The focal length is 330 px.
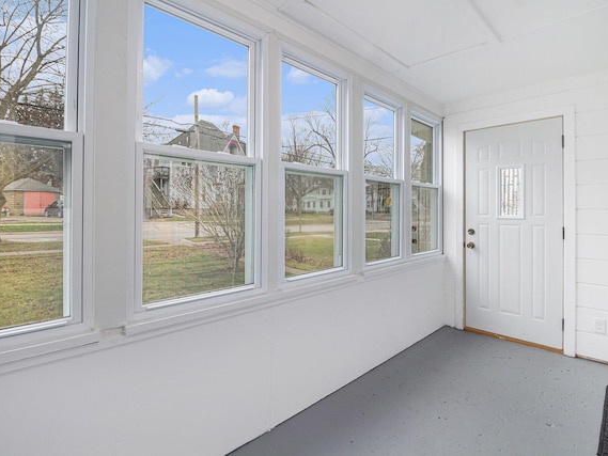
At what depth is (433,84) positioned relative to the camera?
3089 millimetres

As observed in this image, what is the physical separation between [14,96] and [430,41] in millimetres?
2355

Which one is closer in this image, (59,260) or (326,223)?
(59,260)

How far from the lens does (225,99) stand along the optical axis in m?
1.83

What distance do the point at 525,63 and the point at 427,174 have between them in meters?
1.29

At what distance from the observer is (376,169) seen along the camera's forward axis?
2868 mm

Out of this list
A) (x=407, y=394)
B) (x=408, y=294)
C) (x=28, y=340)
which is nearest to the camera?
(x=28, y=340)

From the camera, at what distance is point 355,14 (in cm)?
199

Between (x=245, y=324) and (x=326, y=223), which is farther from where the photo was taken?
(x=326, y=223)

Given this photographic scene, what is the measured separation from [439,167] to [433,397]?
2.41m

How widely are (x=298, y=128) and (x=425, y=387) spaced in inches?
82.1

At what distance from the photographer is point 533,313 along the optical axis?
317cm

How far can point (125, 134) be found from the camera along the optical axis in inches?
55.3

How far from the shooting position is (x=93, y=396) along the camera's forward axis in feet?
4.28

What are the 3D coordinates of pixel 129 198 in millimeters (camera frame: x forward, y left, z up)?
(1420, 747, 129)

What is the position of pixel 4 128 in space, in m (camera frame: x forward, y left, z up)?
(1.15, 1.04, 0.35)

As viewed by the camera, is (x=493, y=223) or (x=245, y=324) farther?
(x=493, y=223)

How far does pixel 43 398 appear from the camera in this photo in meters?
1.20

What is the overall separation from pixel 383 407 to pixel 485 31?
2.56 meters

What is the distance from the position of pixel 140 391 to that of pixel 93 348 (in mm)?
293

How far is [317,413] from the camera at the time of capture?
2.11 metres

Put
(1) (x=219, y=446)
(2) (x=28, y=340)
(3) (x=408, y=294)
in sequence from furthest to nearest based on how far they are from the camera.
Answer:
1. (3) (x=408, y=294)
2. (1) (x=219, y=446)
3. (2) (x=28, y=340)

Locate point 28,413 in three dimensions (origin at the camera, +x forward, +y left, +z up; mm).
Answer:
(1169, 974, -657)
